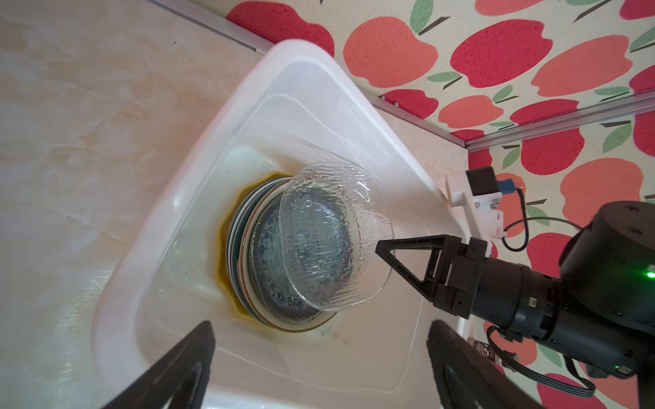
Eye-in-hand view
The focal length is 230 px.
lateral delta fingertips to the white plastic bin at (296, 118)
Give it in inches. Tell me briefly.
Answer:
About 1.1 in to the left, I think.
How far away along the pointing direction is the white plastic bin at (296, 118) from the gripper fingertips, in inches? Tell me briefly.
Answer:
7.4 in forward.
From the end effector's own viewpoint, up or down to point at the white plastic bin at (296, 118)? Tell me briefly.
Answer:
Move the hand up.
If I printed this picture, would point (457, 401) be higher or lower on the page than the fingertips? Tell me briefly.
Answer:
Point (457, 401) is lower in the picture.
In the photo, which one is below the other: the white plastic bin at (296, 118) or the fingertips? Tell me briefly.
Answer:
The fingertips appear below the white plastic bin at (296, 118) in the photo.
